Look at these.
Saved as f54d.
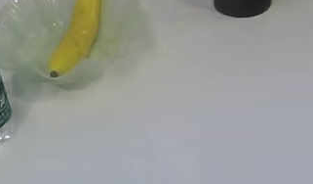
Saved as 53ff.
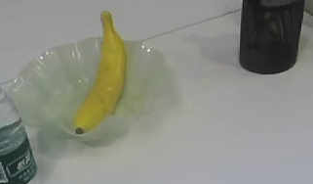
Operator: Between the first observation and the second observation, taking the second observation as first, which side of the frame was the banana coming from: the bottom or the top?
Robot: the bottom
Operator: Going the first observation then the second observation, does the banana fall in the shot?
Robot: yes
